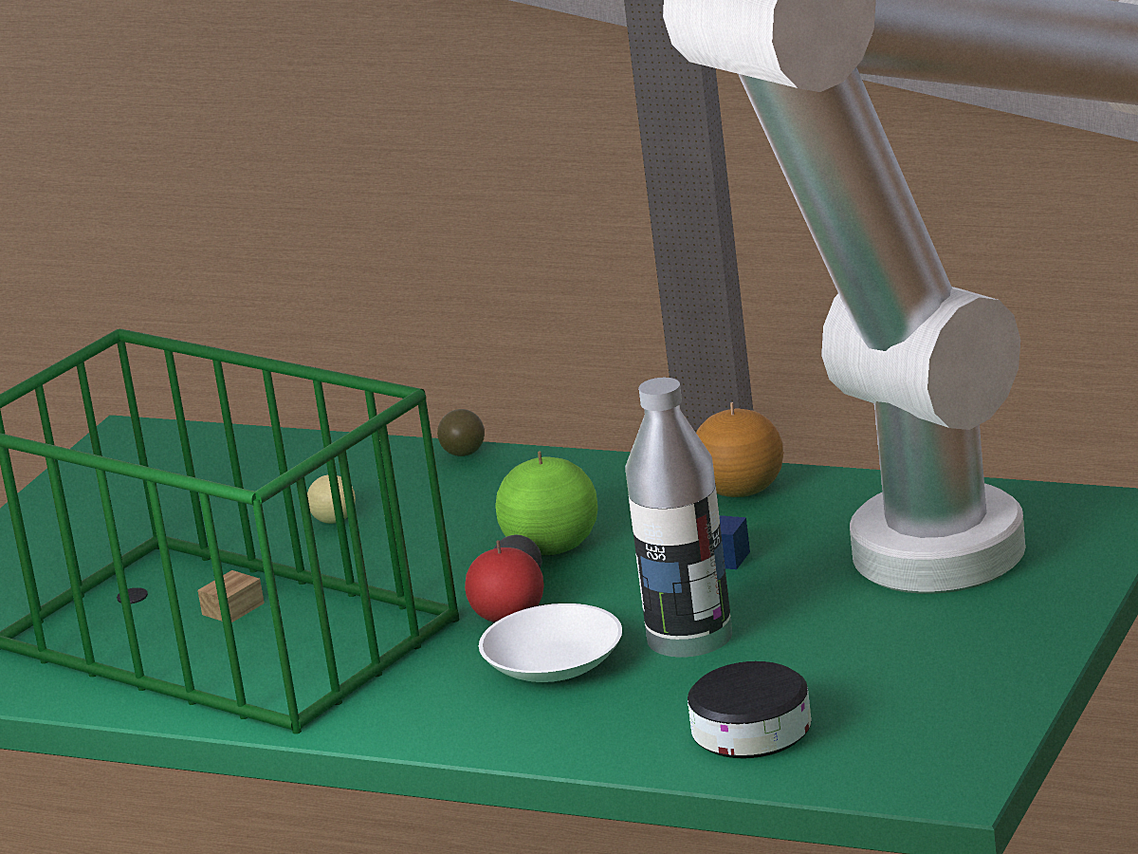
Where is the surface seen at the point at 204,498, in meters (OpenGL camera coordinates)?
(-0.261, -0.051, -2.602)

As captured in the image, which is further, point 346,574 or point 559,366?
point 559,366

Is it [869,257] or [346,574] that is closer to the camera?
[869,257]

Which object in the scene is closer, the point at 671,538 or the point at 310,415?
the point at 671,538

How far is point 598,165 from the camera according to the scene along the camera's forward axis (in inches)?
223.29

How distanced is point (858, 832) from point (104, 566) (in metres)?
0.747

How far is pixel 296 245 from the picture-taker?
5516 millimetres

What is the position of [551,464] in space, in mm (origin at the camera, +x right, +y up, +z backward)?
(-14, -29, -2840)

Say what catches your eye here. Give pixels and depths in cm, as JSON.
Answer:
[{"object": "bottle", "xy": [676, 529], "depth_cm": 263.7}, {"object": "bowl", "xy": [551, 641], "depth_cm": 271.9}]

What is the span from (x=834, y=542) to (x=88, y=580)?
0.595 m

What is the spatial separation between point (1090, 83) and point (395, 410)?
0.575 metres

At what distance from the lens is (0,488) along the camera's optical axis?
4831mm

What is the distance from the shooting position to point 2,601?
2906 millimetres

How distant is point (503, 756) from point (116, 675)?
34.3cm

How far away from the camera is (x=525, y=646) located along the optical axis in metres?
2.715

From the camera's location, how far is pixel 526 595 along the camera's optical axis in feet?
8.984

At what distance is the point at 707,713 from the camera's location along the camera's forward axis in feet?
8.304

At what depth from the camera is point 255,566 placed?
9.481 ft
